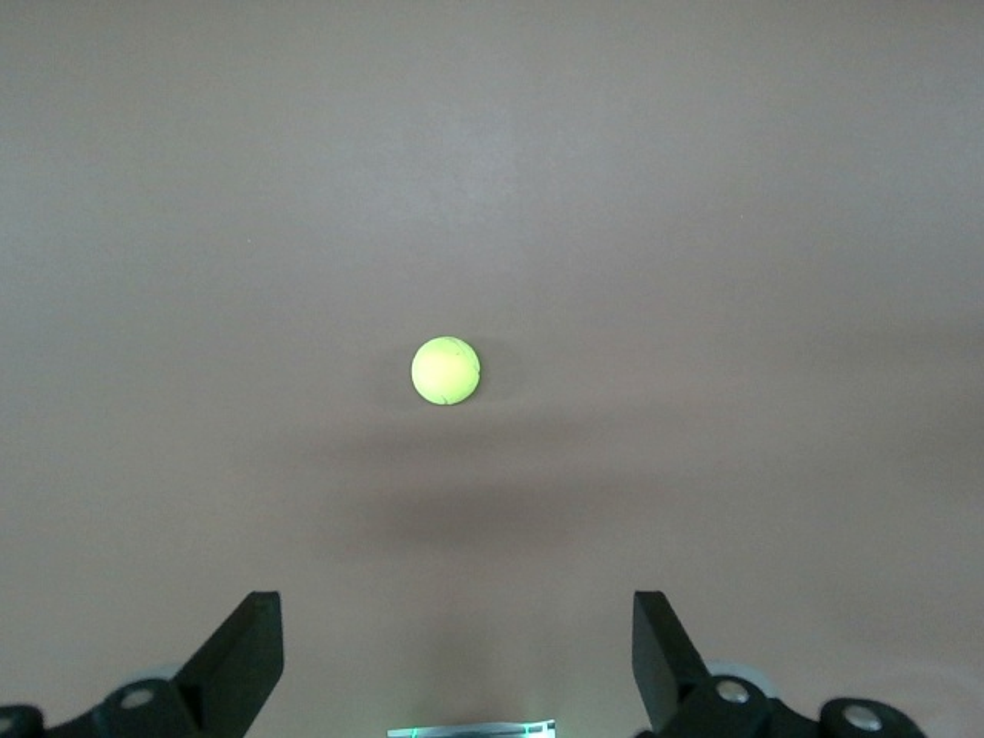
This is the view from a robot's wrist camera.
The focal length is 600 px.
the tennis ball seen at 446,365 how wide
Options: 3 cm | 7 cm | 14 cm | 29 cm
Answer: 7 cm
At what distance from the camera does the tennis ball seen at 446,365 appear?
Options: 57 cm | 36 cm
Answer: 57 cm
